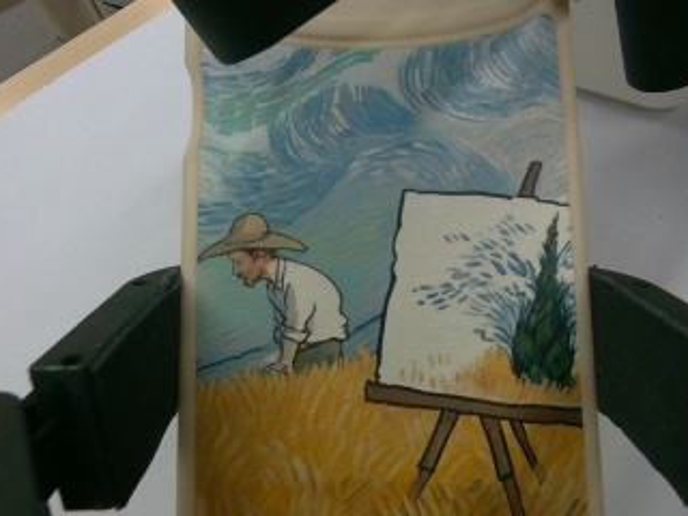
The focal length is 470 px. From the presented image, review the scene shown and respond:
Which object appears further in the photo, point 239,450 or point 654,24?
point 654,24

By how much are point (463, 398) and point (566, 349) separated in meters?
0.02

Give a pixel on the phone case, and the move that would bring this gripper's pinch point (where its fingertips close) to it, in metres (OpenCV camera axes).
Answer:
[373,216], offset (-0.005, -0.015, -0.033)

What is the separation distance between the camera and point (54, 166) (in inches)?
11.90

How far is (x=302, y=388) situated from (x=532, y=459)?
0.131 ft

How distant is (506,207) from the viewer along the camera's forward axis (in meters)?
0.08

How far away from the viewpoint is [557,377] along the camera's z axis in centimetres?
7.8

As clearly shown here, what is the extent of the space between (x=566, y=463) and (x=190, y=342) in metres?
0.07

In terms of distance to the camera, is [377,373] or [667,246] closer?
[377,373]

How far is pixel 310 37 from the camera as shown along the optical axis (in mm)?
84

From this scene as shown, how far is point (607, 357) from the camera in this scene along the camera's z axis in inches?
3.18

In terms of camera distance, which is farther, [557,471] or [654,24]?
[654,24]

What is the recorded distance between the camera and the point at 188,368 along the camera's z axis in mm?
79

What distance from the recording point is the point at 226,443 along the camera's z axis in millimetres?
76

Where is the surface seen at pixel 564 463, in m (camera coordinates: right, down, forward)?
(0.037, 0.035, 0.078)

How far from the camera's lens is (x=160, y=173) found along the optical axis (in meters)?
0.28

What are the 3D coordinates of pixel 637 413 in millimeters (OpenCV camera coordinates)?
(47, 25, 74)

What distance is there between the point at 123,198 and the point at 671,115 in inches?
12.15
